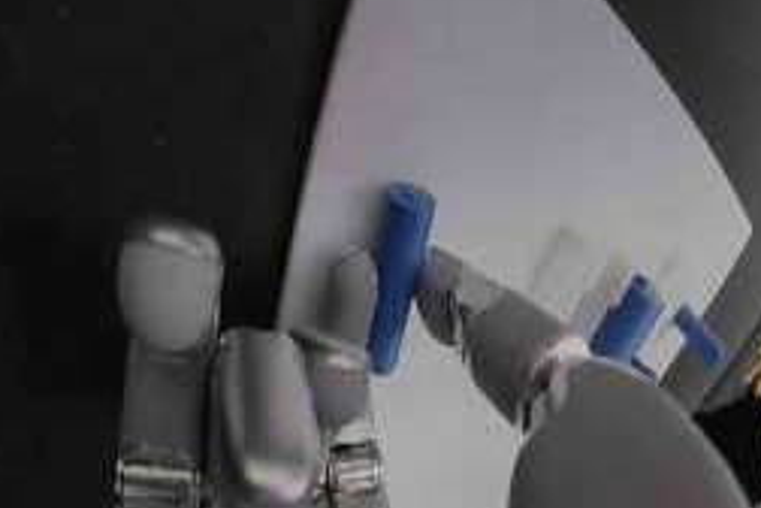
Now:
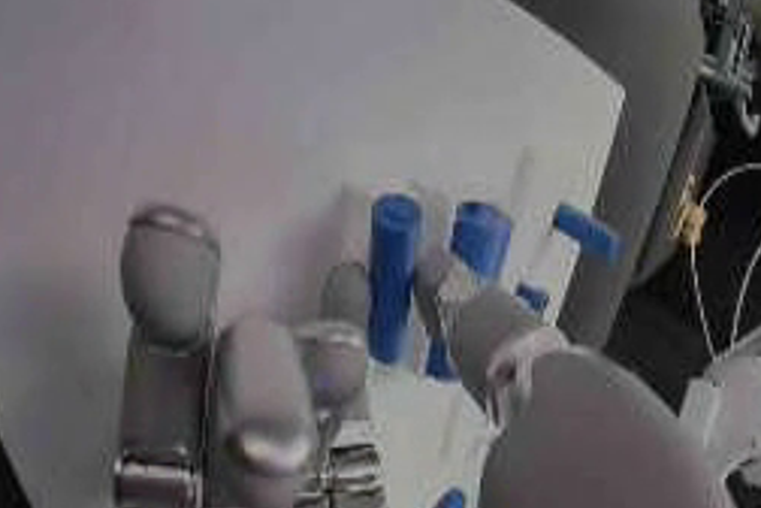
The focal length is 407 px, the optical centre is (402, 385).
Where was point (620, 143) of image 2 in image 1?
[737, 271]
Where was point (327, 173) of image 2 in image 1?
[563, 202]
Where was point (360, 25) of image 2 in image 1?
[616, 108]
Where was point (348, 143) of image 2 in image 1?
[582, 187]
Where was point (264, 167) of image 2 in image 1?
[533, 176]
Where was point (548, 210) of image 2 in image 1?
[674, 304]
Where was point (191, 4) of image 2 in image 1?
[537, 39]
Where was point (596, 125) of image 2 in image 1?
[725, 248]
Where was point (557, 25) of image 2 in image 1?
[722, 157]
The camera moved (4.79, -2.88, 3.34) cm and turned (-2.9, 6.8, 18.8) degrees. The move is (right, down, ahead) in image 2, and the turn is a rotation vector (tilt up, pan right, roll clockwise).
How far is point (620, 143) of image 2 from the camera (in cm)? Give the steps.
In image 1: (737, 271)
Lens distortion: too large to triangulate
Depth: about 31.7 cm
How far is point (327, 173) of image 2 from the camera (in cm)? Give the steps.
In image 1: (563, 202)
Lens distortion: too large to triangulate
Depth: about 12.2 cm
